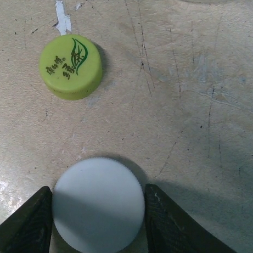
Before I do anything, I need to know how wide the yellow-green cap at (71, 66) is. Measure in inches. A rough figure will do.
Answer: I'd put it at 1 in.
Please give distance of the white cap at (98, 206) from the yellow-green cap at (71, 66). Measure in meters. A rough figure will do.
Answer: ~0.06 m
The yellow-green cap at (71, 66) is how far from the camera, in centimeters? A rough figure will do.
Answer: I'd estimate 10 cm.
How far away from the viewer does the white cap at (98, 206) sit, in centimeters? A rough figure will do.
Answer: Approximately 9 cm.
